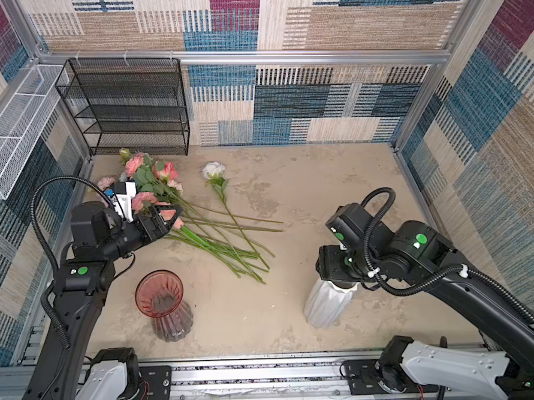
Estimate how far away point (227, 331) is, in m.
0.812
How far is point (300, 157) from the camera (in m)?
1.222
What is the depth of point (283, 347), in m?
0.795
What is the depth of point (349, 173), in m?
1.158
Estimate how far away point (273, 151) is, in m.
1.247
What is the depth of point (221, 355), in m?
0.794
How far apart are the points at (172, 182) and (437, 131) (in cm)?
87.9
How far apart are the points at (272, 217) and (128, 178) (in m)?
0.468
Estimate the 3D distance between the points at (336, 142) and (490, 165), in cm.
52.6
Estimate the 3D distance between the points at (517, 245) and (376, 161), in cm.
51.2
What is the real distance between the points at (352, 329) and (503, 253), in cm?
41.5
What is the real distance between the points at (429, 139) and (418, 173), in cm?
13.2
